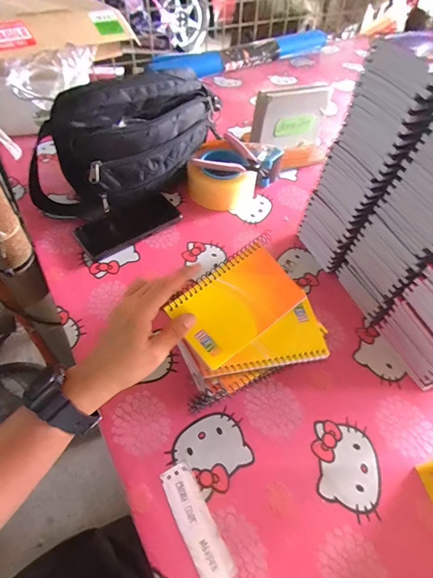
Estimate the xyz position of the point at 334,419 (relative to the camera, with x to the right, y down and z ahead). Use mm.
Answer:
(136, 151, 397)

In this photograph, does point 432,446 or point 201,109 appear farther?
point 201,109

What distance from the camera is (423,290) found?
38.4 centimetres

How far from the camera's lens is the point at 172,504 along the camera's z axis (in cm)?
34.3

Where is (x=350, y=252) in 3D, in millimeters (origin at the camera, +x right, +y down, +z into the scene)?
(187, -51, 481)

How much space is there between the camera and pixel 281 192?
0.64m

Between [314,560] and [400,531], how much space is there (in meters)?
0.09

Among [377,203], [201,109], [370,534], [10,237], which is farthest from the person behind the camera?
[201,109]

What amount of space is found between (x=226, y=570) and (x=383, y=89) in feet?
1.62

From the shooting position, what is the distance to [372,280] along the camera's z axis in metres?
0.46

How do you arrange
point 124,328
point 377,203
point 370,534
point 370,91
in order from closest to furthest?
1. point 124,328
2. point 370,534
3. point 370,91
4. point 377,203

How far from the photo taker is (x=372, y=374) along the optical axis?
0.44 m

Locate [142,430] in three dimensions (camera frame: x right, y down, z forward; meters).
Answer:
(-0.082, 0.157, 0.380)

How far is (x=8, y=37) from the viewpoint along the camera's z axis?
0.56 metres

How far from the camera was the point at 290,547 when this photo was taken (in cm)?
32.5

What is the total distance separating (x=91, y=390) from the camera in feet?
0.99

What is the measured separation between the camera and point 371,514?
0.34 metres

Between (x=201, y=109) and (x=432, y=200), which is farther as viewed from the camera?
(x=201, y=109)

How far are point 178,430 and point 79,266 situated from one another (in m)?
0.28

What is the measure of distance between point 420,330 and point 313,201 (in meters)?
0.23

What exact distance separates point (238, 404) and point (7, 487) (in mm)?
235

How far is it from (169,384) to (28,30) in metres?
0.62

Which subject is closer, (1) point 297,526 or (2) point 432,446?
(1) point 297,526
